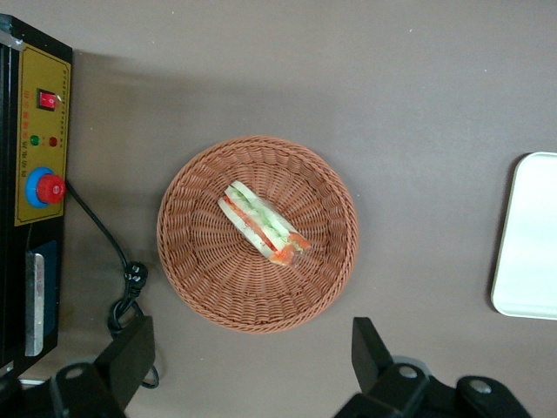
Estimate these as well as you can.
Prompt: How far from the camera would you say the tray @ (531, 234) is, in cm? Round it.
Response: 54 centimetres.

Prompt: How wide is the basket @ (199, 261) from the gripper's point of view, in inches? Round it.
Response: 12 inches.

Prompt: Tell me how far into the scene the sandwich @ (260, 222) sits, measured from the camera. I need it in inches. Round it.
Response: 18 inches.

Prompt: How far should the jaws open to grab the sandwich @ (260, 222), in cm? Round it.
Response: 5 centimetres.

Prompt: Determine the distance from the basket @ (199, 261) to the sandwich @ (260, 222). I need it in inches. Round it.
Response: 6 inches.

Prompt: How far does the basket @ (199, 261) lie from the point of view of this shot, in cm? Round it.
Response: 54 centimetres.

